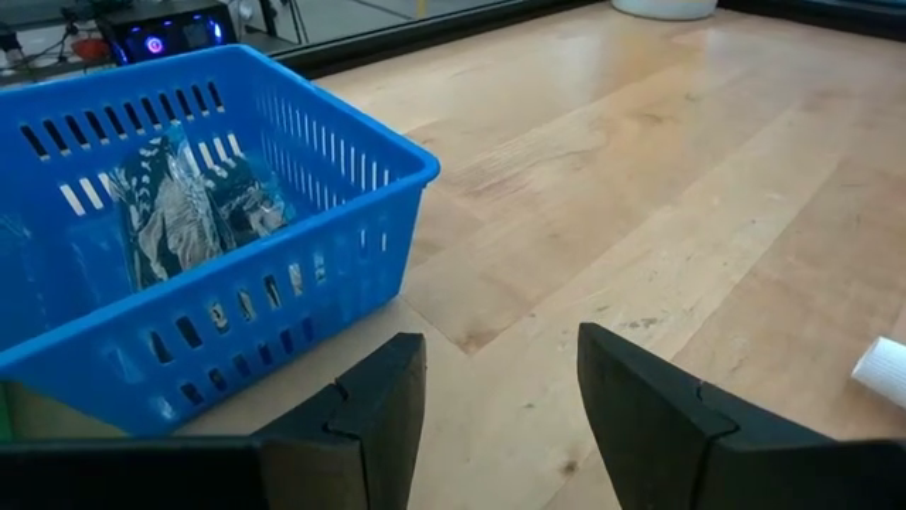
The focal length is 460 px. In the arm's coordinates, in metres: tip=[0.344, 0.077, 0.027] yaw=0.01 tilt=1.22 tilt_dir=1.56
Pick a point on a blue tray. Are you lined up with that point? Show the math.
Blue tray: at (213, 269)
Going straight down, the gripper lands at: (484, 420)
Error right in the image ≈ -0.069 m
Error up in the image ≈ 0.010 m
Image right, in the arm's axes = (cos(yaw), sin(yaw)) = (cos(0.01), sin(0.01)) = (1.000, 0.010)
Image up, in the arm's axes = (-sin(yaw), cos(yaw)) = (-0.010, 1.000)
Move = error right * image right + error up * image up = -0.069 * (1.000, 0.010) + 0.010 * (-0.010, 1.000) = (-0.069, 0.009) m
Target = tip + move = (0.344, 0.077) + (-0.069, 0.009) = (0.275, 0.086) m
Distance to move = sqrt((-0.069)^2 + 0.009^2) = 0.070 m
Lined up (within 0.02 m)? 0.070 >= 0.02, so no
